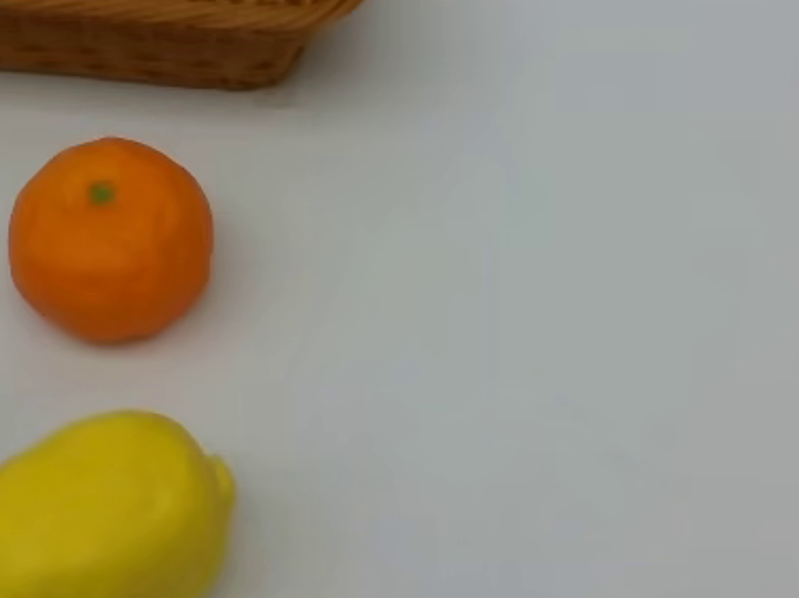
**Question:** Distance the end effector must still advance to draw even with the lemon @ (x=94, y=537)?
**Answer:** around 7.7 inches

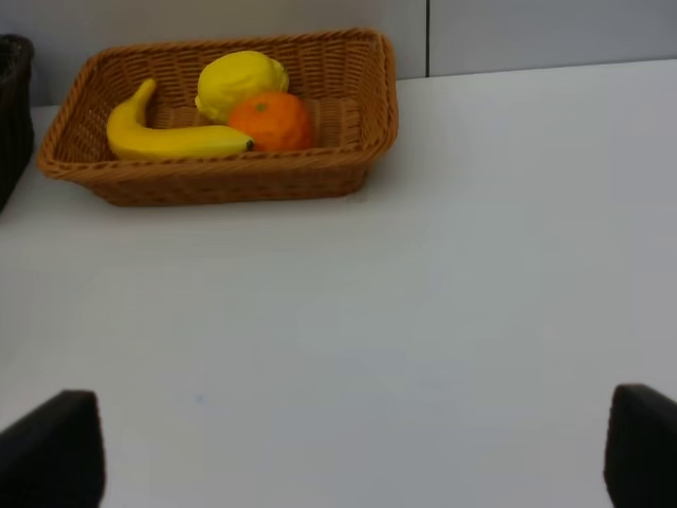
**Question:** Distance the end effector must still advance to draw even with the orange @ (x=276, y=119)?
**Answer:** around 17.2 inches

